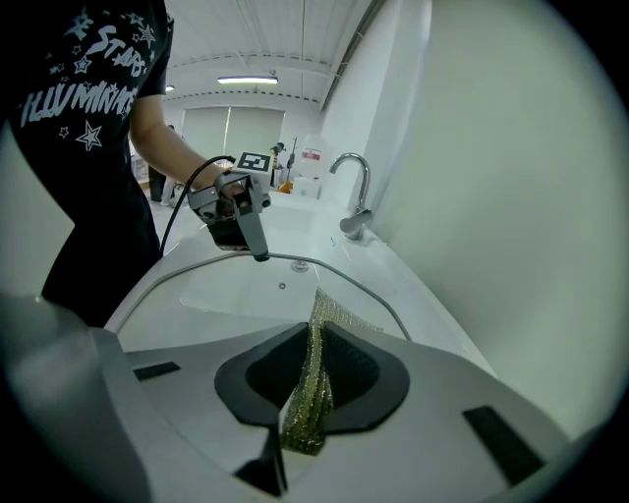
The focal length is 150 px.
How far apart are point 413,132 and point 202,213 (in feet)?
2.65

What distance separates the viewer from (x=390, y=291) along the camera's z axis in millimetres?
298

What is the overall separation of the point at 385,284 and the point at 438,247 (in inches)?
8.99

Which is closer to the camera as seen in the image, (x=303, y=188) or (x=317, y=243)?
(x=317, y=243)

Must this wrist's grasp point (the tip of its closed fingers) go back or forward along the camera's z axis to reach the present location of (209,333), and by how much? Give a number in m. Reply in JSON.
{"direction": "forward", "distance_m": 0.040}

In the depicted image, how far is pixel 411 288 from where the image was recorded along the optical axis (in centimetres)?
27.2

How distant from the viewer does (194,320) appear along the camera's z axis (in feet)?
0.49

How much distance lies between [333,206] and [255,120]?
183.32 inches

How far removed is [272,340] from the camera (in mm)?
74

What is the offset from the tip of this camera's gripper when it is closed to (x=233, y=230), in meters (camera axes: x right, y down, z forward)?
(-0.131, -0.085, 0.120)

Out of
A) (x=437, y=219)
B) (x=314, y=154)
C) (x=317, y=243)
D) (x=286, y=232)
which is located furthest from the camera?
(x=314, y=154)

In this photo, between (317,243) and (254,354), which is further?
(317,243)

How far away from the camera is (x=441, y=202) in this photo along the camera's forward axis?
1.208ft

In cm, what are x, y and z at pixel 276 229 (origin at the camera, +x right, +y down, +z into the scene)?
(-20.4, -10.4, 74.1)

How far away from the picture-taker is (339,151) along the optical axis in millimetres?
1039

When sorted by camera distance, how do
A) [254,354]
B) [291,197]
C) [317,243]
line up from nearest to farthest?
[254,354] < [317,243] < [291,197]

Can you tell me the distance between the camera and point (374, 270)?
0.36 m

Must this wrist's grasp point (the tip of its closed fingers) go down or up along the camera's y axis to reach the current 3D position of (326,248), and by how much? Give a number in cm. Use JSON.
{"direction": "up", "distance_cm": 5.9}

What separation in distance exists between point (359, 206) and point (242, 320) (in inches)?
17.01

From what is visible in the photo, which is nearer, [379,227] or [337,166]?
[337,166]

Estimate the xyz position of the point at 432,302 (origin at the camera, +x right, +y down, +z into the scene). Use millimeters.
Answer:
(217, 98, 227)

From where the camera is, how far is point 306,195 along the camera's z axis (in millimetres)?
1649

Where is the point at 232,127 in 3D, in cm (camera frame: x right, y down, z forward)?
(-249.2, -363.2, 330.6)

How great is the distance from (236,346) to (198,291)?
204 millimetres

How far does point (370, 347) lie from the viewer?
0.07m

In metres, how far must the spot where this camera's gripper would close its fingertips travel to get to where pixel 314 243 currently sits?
0.55

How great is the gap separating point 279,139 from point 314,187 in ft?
10.04
